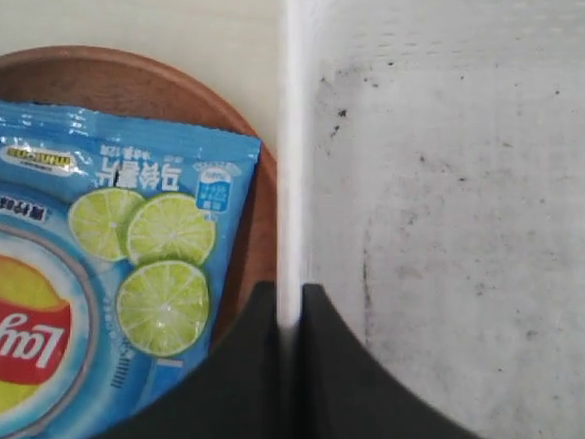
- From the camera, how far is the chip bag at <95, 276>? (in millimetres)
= 172
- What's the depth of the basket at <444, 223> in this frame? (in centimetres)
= 18.1
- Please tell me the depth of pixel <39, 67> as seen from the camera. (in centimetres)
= 17.9
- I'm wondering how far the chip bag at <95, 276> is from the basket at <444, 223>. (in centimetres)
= 11.8
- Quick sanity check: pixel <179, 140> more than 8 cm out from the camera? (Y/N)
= Y
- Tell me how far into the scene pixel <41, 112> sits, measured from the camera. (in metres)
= 0.172
